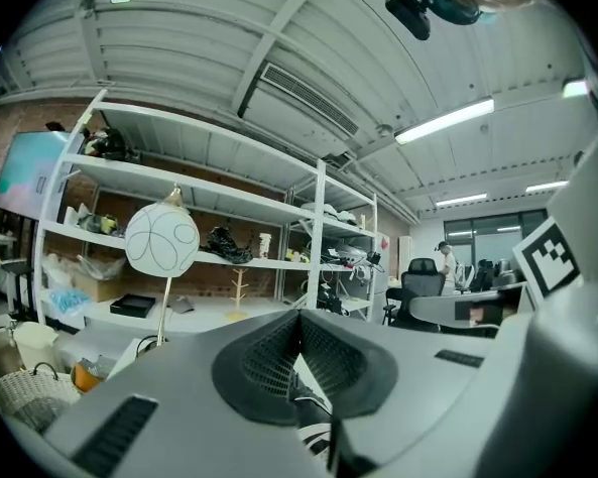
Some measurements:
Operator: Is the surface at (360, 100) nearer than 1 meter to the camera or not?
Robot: no
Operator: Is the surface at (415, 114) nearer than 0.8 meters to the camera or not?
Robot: no
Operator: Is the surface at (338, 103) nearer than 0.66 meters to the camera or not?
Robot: no
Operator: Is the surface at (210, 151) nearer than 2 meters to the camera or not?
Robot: yes
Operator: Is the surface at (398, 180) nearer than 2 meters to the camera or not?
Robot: no
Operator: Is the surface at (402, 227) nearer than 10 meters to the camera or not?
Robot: yes
